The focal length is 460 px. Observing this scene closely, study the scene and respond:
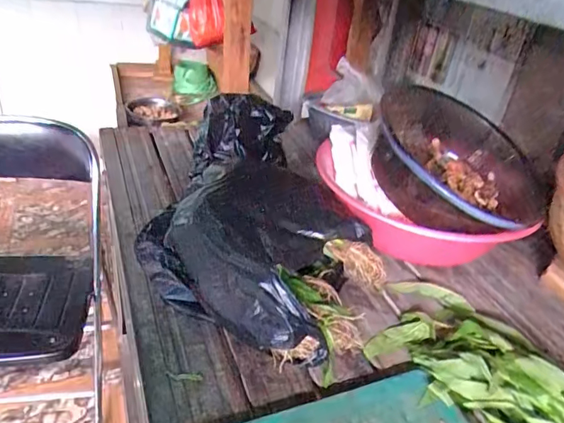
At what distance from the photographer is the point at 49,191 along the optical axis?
256.6cm

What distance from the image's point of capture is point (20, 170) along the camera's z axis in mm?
1355

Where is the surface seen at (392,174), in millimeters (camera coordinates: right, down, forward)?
(172, -57, 722)

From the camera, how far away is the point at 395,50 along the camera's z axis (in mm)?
1424

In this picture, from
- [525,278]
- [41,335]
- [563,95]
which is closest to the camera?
[525,278]

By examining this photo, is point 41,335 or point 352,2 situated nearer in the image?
point 41,335

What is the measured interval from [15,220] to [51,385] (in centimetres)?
109.1

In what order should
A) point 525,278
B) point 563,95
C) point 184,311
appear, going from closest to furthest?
point 184,311
point 525,278
point 563,95

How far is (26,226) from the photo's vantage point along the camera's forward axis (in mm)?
2247

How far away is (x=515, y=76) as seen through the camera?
1154mm

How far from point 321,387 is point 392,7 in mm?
1240

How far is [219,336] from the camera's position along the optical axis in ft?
1.88

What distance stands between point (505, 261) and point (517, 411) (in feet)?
1.09

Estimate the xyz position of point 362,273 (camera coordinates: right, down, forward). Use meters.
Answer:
(0.118, 0.091, 0.681)

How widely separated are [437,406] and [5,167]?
1358 millimetres

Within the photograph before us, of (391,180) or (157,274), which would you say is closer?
(157,274)

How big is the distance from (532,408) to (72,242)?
2.15m

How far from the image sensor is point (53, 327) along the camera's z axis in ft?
4.11

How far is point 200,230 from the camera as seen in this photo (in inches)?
22.89

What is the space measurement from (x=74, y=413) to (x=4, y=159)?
31.63 inches

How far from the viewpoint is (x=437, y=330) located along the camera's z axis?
1.999ft

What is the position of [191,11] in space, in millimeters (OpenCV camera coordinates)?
(-319, -700, 1621)

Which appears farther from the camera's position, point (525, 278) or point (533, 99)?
point (533, 99)
